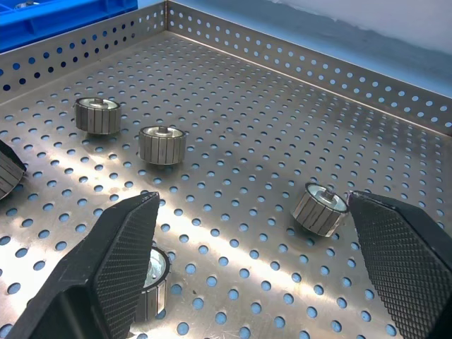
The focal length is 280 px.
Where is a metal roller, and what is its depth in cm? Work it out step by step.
Position in the image: (160, 143)
Edges: (138, 145), (185, 145)
Size in pixels = 185 - 138 = 47 px
Actual size ≈ 3.8 cm
Distance from the camera = focal length * actual size / size in pixels = 280 * 3.8 / 47 = 22.6 cm
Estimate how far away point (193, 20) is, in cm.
43.2
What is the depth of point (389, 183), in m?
0.286
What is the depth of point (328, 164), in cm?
29.1
